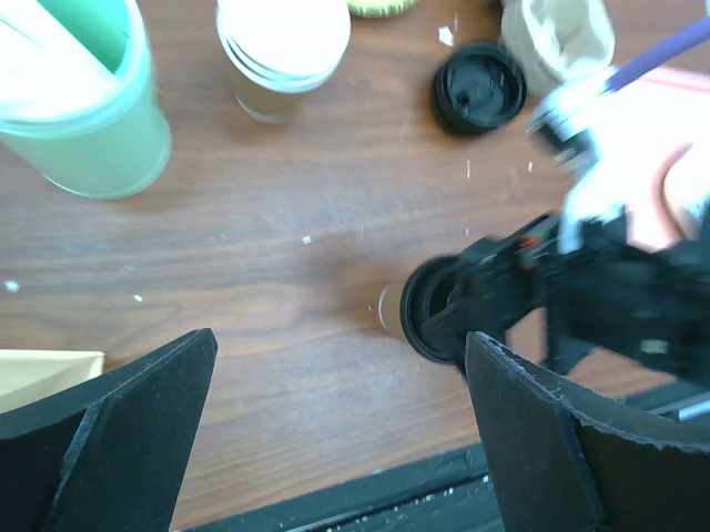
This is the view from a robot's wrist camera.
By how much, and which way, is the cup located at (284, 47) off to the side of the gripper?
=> 4.3cm left
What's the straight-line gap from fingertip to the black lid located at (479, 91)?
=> Approximately 38.1cm
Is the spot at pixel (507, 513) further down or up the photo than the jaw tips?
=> Down
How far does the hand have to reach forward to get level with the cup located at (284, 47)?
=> Approximately 22.7cm
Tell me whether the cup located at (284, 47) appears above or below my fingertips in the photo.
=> Above
